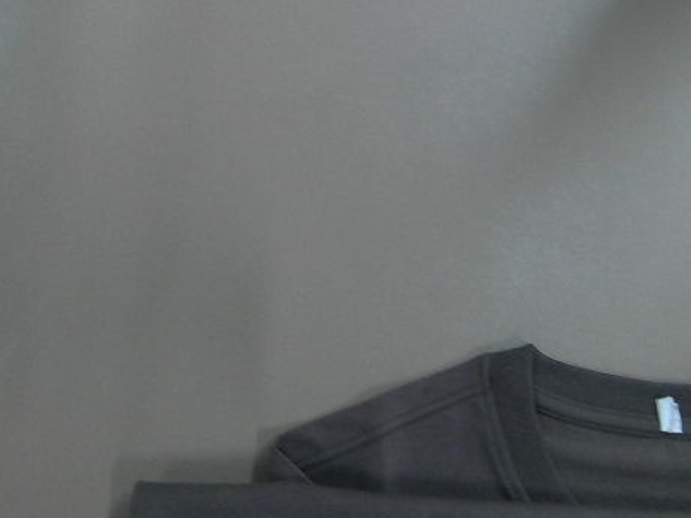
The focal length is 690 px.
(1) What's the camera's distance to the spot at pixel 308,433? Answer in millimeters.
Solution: 273
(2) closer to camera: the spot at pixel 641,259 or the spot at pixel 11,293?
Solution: spot at pixel 11,293
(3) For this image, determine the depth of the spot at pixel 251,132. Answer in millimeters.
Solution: 313
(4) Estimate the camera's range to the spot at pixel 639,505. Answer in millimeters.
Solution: 288
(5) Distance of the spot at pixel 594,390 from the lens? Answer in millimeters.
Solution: 300
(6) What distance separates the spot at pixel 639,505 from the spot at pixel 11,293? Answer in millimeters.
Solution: 265
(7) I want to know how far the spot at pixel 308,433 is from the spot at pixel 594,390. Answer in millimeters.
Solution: 123
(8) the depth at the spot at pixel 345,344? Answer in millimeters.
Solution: 289
